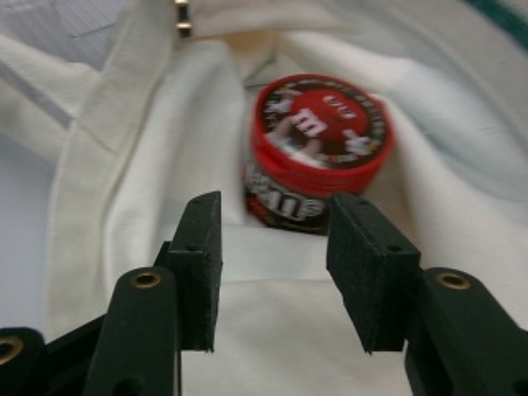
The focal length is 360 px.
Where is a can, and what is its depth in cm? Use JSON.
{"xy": [322, 139], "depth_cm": 15.2}
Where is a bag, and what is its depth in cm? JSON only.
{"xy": [132, 119], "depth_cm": 18.6}
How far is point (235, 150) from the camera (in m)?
0.202
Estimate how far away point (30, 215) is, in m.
0.203
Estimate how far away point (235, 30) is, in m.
0.224
